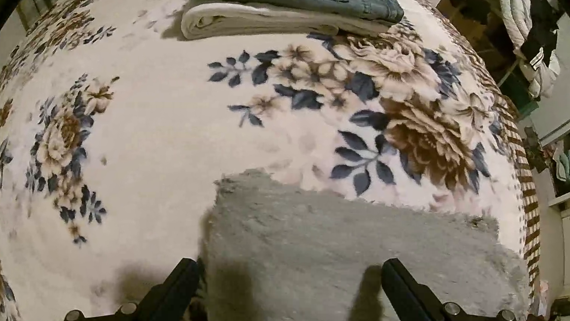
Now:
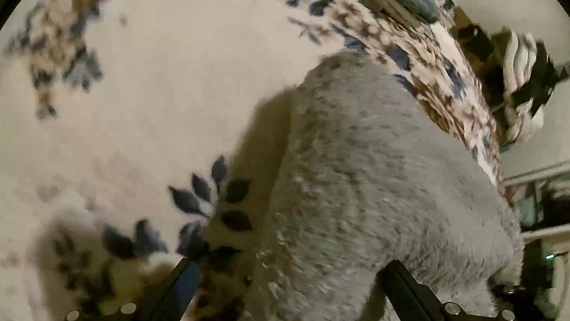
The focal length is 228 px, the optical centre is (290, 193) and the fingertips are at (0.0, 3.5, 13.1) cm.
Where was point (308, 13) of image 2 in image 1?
[252, 84]
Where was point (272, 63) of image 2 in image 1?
[219, 167]
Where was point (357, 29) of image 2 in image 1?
[307, 77]
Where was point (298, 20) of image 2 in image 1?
[238, 105]
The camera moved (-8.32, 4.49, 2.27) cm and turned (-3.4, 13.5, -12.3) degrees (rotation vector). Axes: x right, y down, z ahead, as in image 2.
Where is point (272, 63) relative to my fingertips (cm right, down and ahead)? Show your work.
Same point in image 1: (219, 167)
Lens distortion: noticeable, but triangulation still works here
With the camera's turn undone = (219, 167) rotated by (3.4, -13.5, 12.3) degrees = (163, 127)
Parallax in x = 163 - 272 = -109 px
Pixels from centre = 163 - 290 = -127 px
Depth = (focal length * move right - pixels from centre * move ahead) / parallax = (228 * (-8.32) - (-127) * 2.27) / (-109) = (-1896.96 - (-288.29)) / (-109) = -1608.67 / (-109) = 14.8 cm
Right of the camera: about -1.3 cm
Down from the camera: about -9.6 cm
Offset = (right, down, depth) - fingertips = (-1.3, -9.6, 14.8) - (0.0, 3.5, 13.1) = (-1.3, -13.1, 1.7) cm
Between the fingers? no
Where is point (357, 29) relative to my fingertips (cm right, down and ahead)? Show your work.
Same point in image 1: (307, 77)
Lens distortion: too large to triangulate
Estimated depth: about 20.3 cm
Right of the camera: about 7.7 cm
Down from the camera: about -18.8 cm
Offset = (right, down, depth) - fingertips = (7.7, -18.8, 20.3) - (0.0, 3.5, 13.1) = (7.7, -22.3, 7.2) cm
Between the fingers? no
